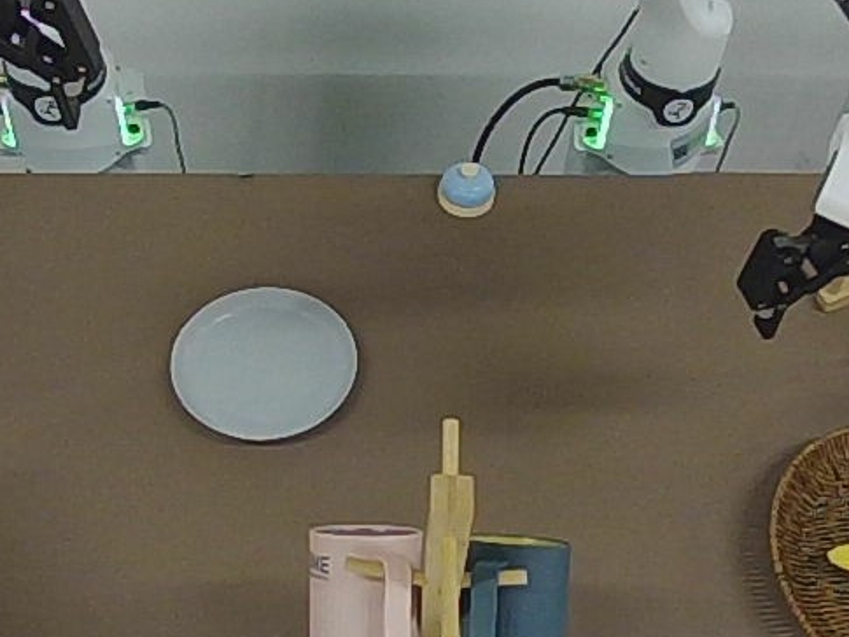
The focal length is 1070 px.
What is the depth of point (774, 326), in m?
0.81
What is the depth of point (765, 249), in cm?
76.0
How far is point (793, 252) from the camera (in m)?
0.76
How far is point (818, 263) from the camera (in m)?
0.76
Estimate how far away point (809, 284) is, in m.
0.77
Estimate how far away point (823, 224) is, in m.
0.74
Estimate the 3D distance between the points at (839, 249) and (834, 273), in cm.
1.9
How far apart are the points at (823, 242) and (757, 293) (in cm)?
5.7
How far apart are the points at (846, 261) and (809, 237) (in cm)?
3.0
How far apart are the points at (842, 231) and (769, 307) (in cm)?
8.7
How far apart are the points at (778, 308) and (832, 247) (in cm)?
6.2
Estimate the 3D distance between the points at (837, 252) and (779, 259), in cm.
4.6
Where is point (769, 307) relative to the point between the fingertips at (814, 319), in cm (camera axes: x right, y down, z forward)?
-5.1, -0.7, -4.3
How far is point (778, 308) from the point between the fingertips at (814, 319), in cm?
6.8
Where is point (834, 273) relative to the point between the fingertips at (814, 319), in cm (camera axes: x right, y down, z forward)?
-1.7, -2.9, -7.5
